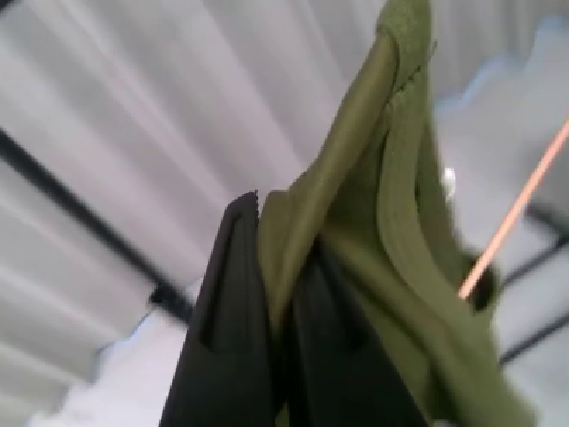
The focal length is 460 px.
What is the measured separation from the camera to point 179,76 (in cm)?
107.8

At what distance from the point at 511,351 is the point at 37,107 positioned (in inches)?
46.99

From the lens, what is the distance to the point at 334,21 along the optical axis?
1.179m

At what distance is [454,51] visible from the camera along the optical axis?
1.439 m

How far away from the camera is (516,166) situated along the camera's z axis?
4.507ft

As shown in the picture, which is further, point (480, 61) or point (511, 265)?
point (480, 61)

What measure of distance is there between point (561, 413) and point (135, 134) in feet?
3.668

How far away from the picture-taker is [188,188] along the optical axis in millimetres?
1270

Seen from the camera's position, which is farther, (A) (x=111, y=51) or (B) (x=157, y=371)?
(B) (x=157, y=371)

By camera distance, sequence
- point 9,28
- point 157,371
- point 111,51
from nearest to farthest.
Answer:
point 9,28 < point 111,51 < point 157,371

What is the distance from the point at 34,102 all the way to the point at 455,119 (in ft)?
4.148

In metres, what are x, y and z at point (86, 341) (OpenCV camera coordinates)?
(-0.644, 0.420, 1.405)

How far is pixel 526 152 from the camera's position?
4.561ft

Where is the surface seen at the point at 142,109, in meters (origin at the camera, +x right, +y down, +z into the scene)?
(-0.339, -0.250, 1.060)

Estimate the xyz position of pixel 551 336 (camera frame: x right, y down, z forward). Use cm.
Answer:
(58.9, 27.4, 108.1)

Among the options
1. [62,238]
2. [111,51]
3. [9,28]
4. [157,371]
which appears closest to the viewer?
[9,28]

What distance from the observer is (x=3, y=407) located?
133.1 centimetres

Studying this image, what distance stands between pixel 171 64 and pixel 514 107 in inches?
42.15

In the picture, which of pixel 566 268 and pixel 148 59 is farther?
pixel 566 268

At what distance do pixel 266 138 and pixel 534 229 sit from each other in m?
0.733

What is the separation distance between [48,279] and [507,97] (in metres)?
1.503

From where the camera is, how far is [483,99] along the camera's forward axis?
1564 mm

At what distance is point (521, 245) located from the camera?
123.3 centimetres
